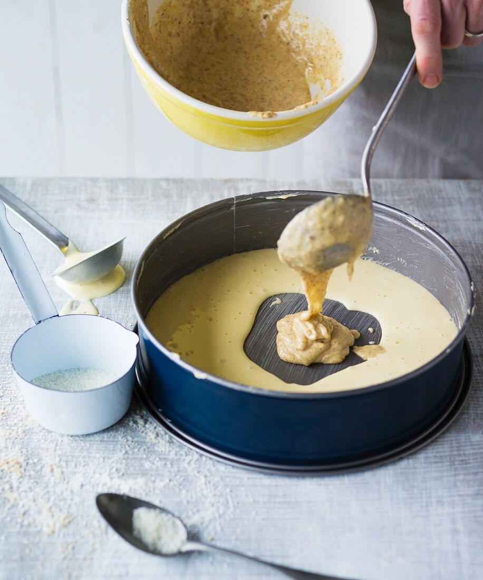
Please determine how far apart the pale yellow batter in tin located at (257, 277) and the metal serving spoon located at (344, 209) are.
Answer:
7.9 in
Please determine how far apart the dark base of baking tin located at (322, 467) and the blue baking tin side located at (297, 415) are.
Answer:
2.0 in
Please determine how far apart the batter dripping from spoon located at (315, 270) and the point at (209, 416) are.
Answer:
4.9 in
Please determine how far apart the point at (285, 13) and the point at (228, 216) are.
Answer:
6.8 in
